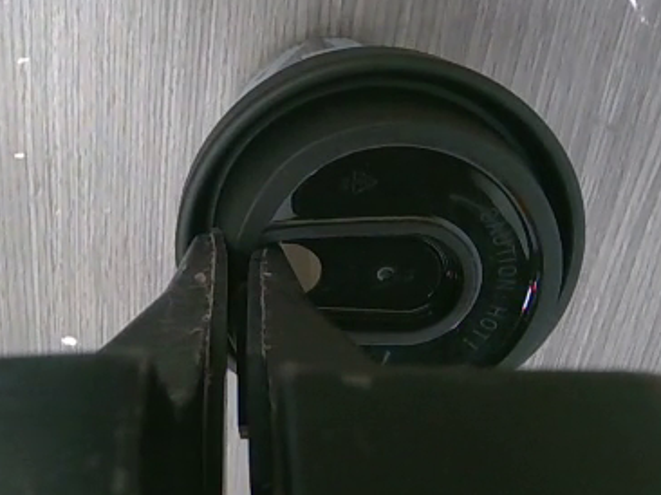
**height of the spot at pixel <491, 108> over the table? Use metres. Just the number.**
0.101

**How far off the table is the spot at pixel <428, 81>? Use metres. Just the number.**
0.099

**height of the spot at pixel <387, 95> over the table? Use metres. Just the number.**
0.101

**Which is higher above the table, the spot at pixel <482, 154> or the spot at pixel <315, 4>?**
spot at pixel <482, 154>

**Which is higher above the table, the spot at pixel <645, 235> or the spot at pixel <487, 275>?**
spot at pixel <487, 275>

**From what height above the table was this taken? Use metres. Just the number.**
0.232

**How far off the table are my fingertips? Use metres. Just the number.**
0.103

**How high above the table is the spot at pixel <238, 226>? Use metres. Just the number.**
0.113

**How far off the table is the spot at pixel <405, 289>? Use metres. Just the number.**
0.108

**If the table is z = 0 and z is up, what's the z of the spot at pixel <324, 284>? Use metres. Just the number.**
0.109

